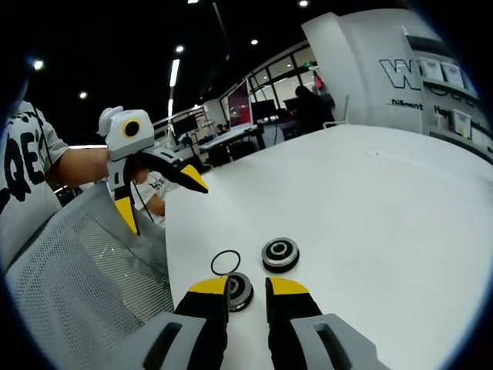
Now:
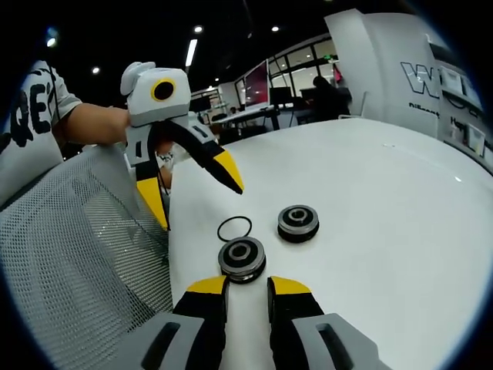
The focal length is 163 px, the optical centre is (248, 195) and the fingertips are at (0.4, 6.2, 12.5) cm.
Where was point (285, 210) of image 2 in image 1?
[267, 245]
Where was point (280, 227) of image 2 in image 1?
[265, 261]
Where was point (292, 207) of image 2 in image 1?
[273, 241]
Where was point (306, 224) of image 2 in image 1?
[287, 256]
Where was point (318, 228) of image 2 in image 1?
[299, 256]
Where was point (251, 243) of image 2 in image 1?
[239, 279]
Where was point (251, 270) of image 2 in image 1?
[241, 300]
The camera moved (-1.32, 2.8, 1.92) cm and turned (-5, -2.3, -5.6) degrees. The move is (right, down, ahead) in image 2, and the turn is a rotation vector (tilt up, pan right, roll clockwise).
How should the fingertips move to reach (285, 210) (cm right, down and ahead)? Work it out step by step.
In image 1: (267, 245)
Lens distortion: small
With the camera's turn undone = (267, 245) rotated by (5, 2.3, 5.6) degrees = (269, 232)
Parallax in y = 232 − 210 = 22 px
Pixels from centre = 232 − 195 = 37 px
Depth = (focal length × move down − pixels from centre × move ahead) / parallax = (163 × 2.8 − 37 × 1.92) / 22 = (456.4 − 71.04) / 22 = 385.36 / 22 = 17.5 cm
Right of the camera ≈ 4.1 cm
Down from the camera ≈ 1.7 cm
Offset = (right, down, depth) − fingertips = (4.1, 1.7, 17.5) − (0.4, 6.2, 12.5) = (3.7, -4.5, 5.0) cm
Would closing now pinch that exact spot? no
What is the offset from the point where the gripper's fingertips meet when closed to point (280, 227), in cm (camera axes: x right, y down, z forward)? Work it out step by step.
In image 1: (265, 261)
Lens distortion: too large to triangulate
Depth ≈ 15.7 cm
Right of the camera = (x − centre x) × depth / focal length = (280 − 248) × 15.7 / 163 = 3.1 cm
Down from the camera = (y − centre y) × depth / focal length = (227 − 195) × 15.7 / 163 = 3.1 cm
Offset = (right, down, depth) − fingertips = (3.1, 3.1, 15.7) − (0.4, 6.2, 12.5) = (2.7, -3.1, 3.2) cm
Would closing now pinch that exact spot? no
